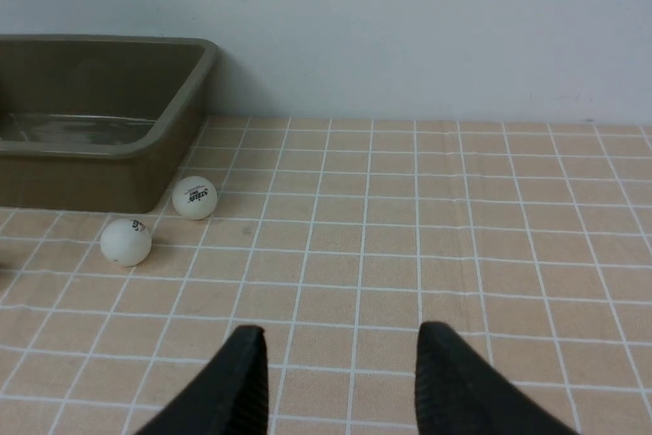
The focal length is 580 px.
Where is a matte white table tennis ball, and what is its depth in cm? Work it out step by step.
Location: (195, 198)
Endpoints: (172, 198), (217, 198)
Size in the image = 217 − 172 = 45 px
True size ≈ 3.9 cm
Distance from the camera = focal length × true size ÷ size in the image = 580 × 3.9 ÷ 45 = 50.3 cm
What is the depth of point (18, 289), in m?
0.48
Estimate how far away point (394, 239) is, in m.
0.51
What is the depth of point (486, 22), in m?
0.58
